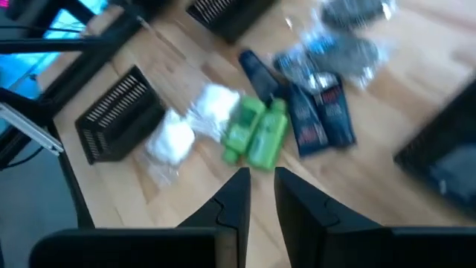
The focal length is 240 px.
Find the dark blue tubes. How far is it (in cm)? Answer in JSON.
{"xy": [322, 115], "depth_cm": 31.3}
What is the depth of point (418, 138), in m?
0.264
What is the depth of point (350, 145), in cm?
28.8
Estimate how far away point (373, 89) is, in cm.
32.0
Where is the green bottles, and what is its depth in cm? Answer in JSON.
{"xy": [258, 135], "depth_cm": 33.2}
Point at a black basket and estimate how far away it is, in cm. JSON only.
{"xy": [119, 115], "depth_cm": 46.7}
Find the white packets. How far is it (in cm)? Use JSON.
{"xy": [189, 127], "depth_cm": 38.7}
